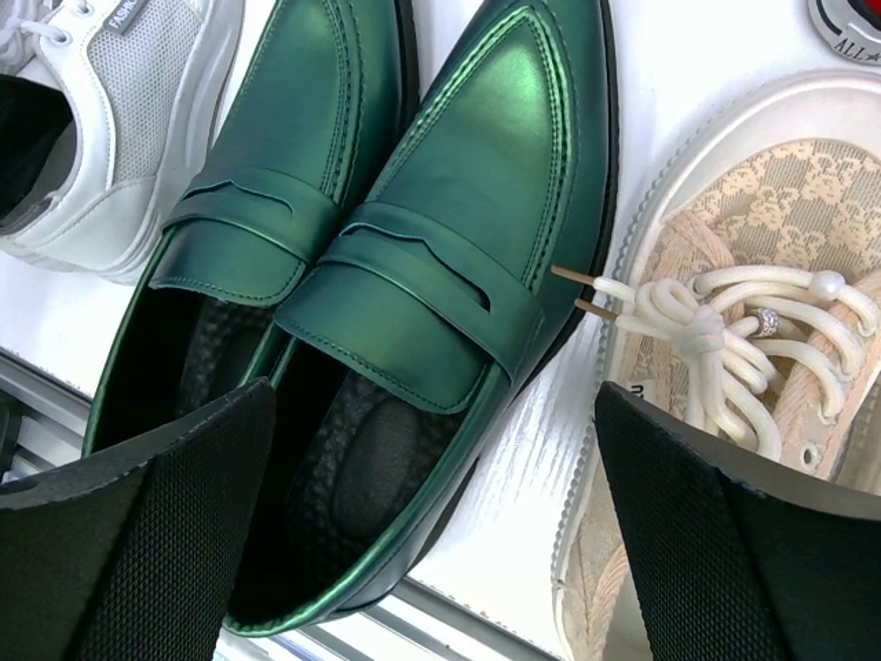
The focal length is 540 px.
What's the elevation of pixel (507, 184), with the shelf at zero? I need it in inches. 2.2 inches.
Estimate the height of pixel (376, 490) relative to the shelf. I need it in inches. 1.4 inches.
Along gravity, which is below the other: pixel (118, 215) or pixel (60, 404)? Pixel (60, 404).
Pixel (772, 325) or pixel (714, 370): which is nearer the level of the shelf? Pixel (772, 325).
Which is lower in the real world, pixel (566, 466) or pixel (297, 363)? Pixel (566, 466).
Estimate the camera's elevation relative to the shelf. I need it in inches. 10.1 inches.
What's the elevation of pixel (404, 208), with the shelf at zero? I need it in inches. 2.7 inches.
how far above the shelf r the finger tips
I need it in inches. 4.6 inches.
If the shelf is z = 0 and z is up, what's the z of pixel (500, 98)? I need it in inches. 2.1 inches.
